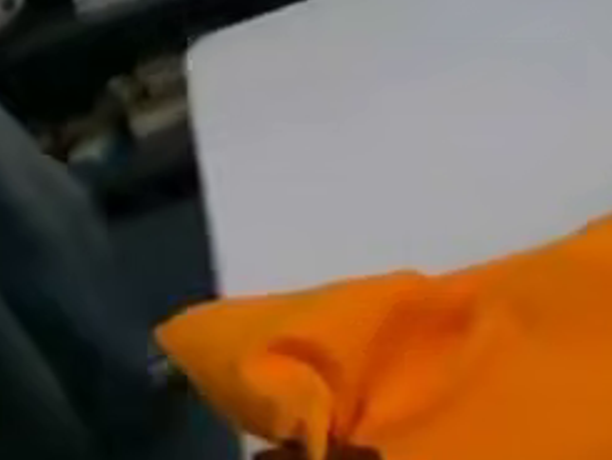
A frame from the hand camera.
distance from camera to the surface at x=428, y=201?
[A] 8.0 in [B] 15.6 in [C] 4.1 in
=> [B]
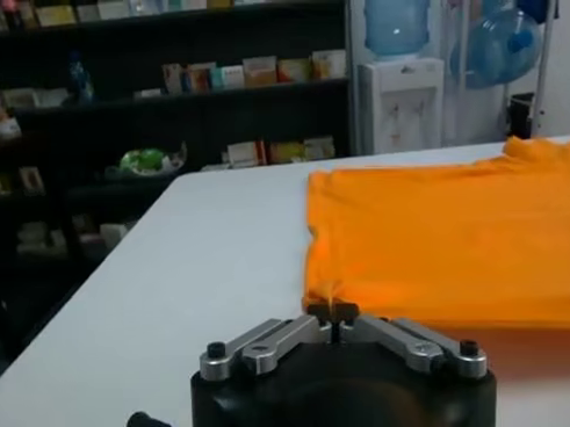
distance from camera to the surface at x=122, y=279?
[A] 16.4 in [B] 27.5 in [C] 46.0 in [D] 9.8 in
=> [A]
